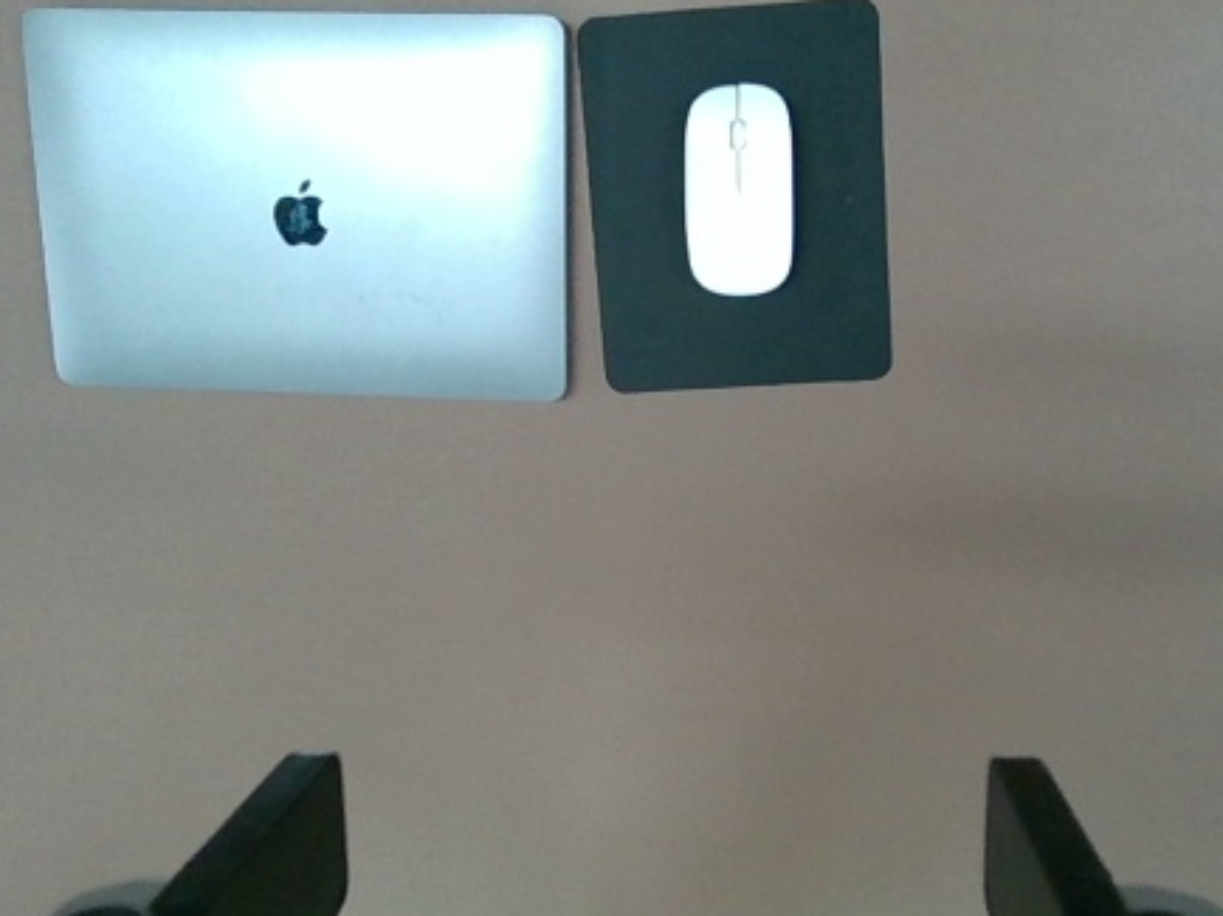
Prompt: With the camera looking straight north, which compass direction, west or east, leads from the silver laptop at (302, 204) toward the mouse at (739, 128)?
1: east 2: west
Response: 1: east

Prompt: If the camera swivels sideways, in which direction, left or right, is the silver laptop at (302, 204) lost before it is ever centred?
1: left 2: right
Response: 2: right

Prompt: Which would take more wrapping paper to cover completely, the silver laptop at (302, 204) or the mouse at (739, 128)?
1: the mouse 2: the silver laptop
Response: 2: the silver laptop

